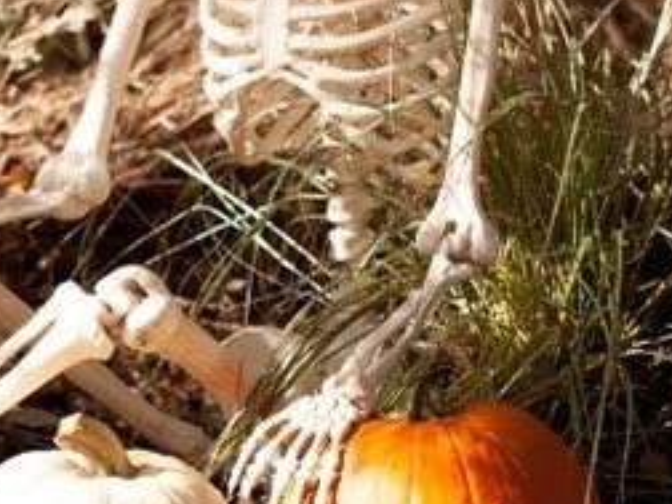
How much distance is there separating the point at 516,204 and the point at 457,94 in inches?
9.9

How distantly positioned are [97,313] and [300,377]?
0.31 metres

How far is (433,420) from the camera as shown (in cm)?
310

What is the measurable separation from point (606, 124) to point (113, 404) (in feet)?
2.76

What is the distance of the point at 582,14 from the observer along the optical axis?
15.6 ft

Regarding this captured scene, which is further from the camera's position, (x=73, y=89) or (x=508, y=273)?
(x=73, y=89)

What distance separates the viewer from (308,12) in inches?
134

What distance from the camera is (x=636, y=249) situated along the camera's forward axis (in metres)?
3.57

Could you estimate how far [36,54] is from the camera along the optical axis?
4.89m

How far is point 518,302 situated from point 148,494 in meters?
0.72

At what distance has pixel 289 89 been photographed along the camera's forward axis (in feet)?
11.5

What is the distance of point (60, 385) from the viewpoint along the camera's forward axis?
4.60m

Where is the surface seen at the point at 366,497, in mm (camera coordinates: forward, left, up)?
(3009, -36, -297)

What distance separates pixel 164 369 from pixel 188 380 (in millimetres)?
72

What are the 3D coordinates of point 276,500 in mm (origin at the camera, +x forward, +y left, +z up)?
(3085, 75, -309)

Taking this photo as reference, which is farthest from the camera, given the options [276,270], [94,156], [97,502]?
[276,270]

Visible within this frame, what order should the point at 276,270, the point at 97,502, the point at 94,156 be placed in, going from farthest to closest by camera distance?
the point at 276,270
the point at 94,156
the point at 97,502

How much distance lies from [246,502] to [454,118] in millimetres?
602

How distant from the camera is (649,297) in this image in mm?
3635

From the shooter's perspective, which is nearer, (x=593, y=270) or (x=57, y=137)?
(x=593, y=270)

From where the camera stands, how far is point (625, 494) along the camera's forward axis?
3619 millimetres

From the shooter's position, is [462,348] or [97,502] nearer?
[97,502]

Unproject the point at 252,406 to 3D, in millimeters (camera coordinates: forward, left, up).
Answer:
(3383, 115, -212)
